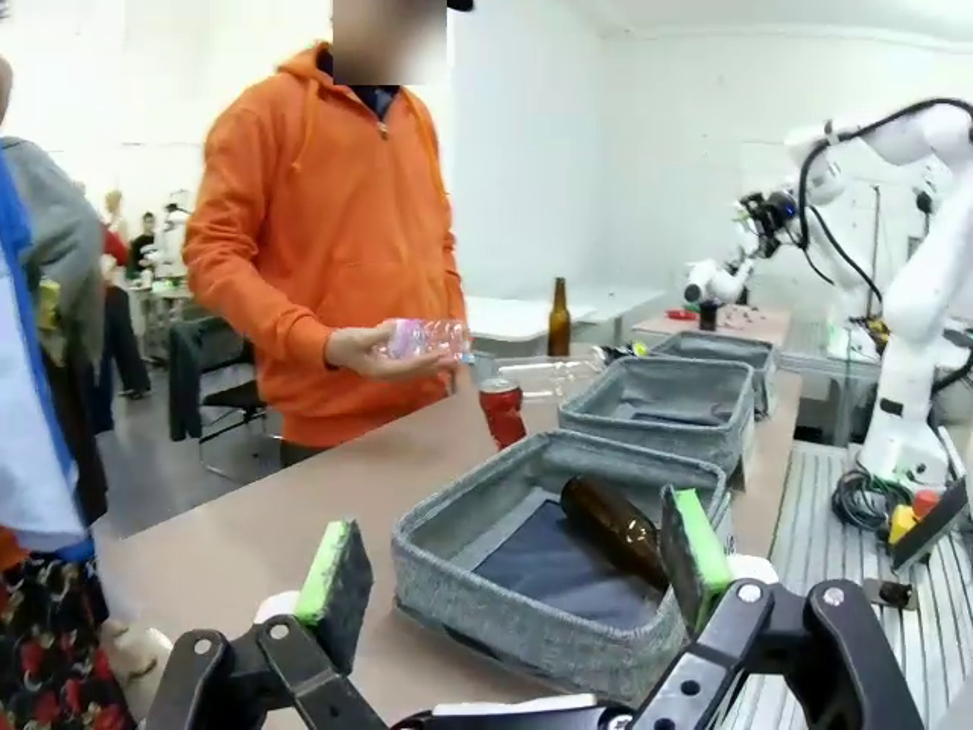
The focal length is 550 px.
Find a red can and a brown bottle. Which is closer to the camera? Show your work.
Red can: pixel (502, 396), depth ≈ 66.2 cm
Brown bottle: pixel (599, 513), depth ≈ 51.8 cm
Comparison: 51.8 < 66.2
Closer to the camera: brown bottle
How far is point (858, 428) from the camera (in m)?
1.852
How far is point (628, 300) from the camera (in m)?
2.773
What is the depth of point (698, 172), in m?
3.117
